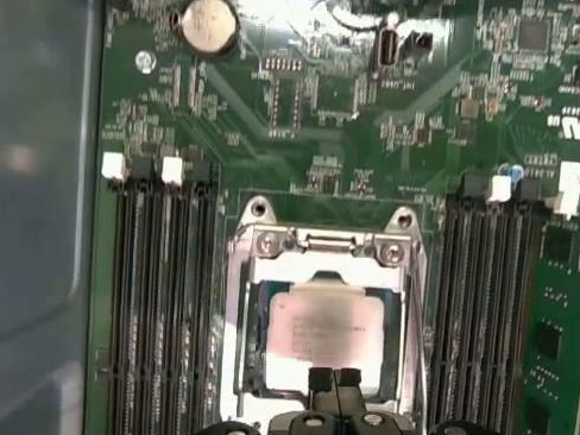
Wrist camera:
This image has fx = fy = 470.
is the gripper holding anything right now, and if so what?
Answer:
doesn't look like it, fingertips are closed together over the cpu area
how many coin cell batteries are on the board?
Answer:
one
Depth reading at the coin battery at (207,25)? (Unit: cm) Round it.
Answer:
17 centimetres
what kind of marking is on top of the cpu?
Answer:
faint lines of printed or etched text
